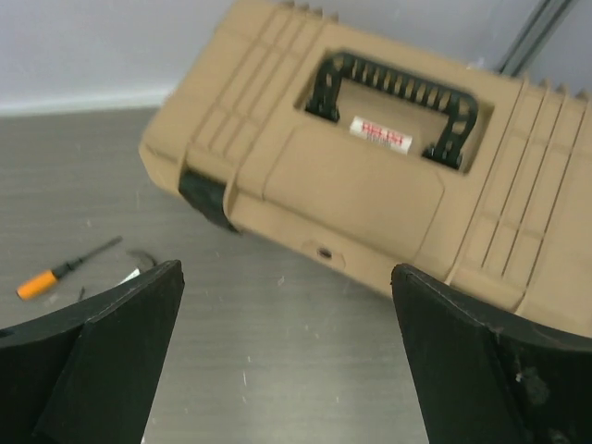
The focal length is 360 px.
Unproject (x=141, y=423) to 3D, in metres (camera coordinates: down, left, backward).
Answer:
(0.061, 0.046, -0.111)

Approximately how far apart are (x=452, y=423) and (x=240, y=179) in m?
0.270

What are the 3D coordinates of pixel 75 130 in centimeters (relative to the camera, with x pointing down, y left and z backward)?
(-16.5, 37.3, -62.2)

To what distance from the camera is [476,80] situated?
33.7cm

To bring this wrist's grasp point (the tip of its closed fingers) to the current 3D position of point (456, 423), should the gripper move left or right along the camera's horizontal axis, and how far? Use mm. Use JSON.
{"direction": "right", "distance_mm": 44}

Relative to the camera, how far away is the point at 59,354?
72 millimetres

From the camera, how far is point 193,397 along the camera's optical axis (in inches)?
18.64

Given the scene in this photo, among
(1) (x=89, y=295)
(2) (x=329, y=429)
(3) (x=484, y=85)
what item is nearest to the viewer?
(3) (x=484, y=85)

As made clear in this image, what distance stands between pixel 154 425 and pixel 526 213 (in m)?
0.488

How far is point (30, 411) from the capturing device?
0.065 meters

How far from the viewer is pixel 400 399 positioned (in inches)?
17.79

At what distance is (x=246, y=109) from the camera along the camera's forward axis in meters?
0.347

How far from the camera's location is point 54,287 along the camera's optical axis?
0.536 metres

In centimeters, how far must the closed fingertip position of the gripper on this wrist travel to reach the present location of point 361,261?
18.6

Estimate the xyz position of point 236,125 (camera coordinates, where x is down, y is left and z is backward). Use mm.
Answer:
(-95, 52, -343)

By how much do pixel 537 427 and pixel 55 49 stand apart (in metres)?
0.698

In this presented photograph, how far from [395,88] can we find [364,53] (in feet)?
0.252

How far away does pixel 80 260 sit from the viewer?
543 millimetres

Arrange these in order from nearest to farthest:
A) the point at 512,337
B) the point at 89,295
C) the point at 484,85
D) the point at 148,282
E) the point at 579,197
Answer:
the point at 512,337, the point at 148,282, the point at 579,197, the point at 484,85, the point at 89,295

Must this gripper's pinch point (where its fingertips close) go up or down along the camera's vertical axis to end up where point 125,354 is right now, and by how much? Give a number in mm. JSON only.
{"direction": "down", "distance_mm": 18}

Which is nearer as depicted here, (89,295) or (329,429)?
(329,429)

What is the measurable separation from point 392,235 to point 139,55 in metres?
0.494

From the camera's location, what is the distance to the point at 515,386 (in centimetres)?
6.7

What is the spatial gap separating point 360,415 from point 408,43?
0.533 m

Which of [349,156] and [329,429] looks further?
[329,429]

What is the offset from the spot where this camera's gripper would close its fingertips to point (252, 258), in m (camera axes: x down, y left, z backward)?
(0.029, 0.054, -0.373)

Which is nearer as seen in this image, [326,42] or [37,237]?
[326,42]
